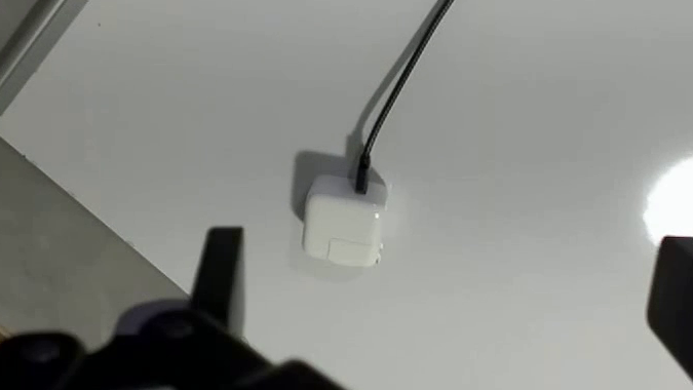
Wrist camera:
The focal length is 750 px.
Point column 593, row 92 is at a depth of 0.40 metres.
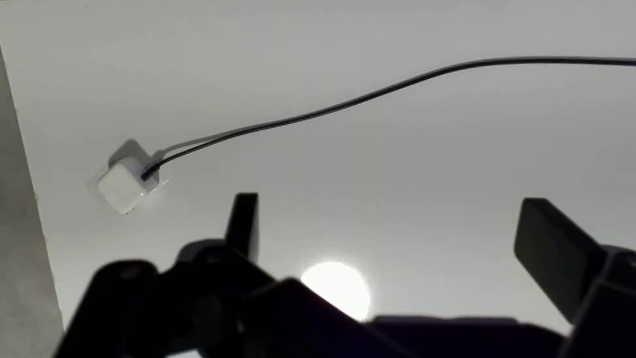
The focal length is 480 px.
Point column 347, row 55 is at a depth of 0.43 metres.
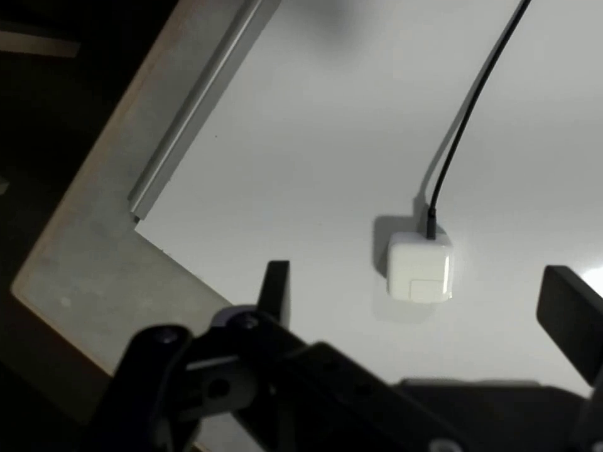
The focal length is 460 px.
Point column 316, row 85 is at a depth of 0.33 metres.
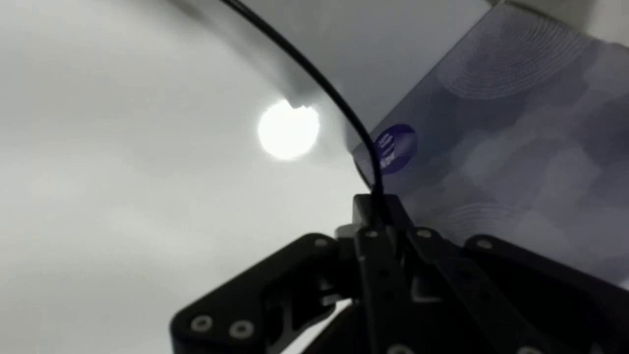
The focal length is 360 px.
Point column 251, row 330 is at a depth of 0.09 metres.
